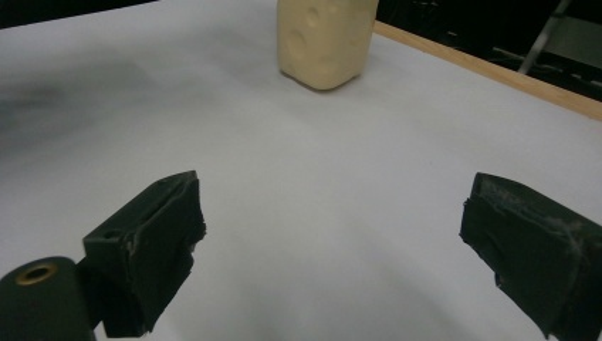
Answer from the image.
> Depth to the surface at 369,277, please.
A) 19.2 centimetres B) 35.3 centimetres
A) 19.2 centimetres
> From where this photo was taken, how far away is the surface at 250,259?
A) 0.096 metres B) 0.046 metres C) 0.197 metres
C) 0.197 metres
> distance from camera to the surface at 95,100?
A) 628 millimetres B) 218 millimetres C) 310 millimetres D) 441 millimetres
C) 310 millimetres
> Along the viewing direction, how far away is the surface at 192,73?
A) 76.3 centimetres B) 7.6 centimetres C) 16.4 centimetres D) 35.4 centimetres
D) 35.4 centimetres
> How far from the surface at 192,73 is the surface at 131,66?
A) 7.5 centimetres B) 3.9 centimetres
A) 7.5 centimetres
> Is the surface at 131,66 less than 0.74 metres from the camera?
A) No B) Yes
B) Yes
